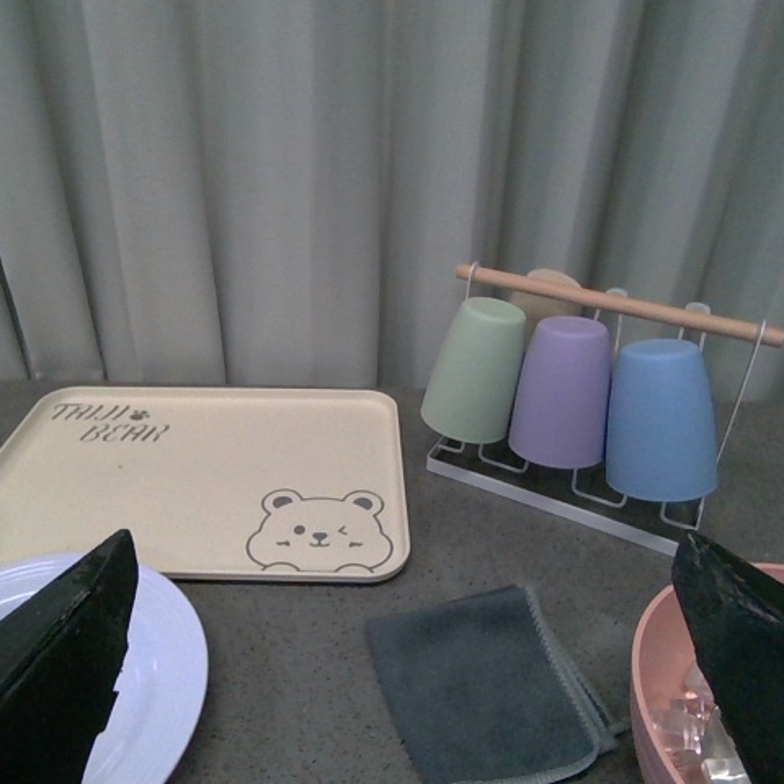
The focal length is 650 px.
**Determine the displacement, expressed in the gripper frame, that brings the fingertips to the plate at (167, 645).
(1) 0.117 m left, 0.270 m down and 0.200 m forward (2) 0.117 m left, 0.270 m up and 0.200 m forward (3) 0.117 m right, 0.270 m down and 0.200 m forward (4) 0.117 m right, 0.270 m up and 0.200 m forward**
1

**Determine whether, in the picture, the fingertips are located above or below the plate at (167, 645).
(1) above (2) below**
1

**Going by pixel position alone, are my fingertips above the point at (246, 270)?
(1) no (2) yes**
1

